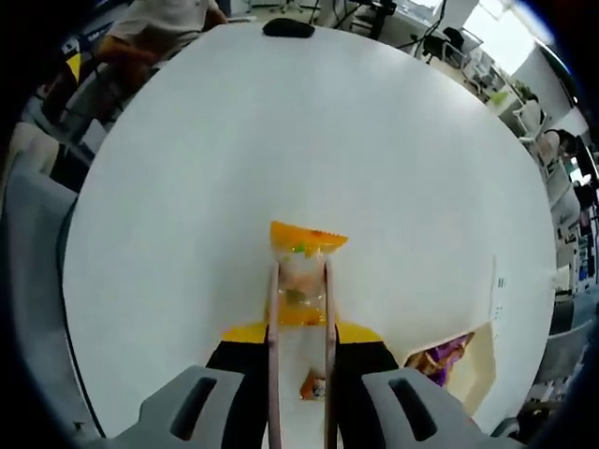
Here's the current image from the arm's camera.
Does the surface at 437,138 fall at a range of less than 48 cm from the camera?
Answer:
Yes
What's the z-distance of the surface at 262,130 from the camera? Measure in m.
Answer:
Approx. 0.169 m
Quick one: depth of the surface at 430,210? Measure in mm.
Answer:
Approx. 169 mm
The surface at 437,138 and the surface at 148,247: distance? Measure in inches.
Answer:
Approx. 13.7 in
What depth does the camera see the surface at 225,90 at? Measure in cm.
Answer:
Approx. 18.1 cm
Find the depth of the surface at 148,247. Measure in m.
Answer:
Approx. 0.134 m
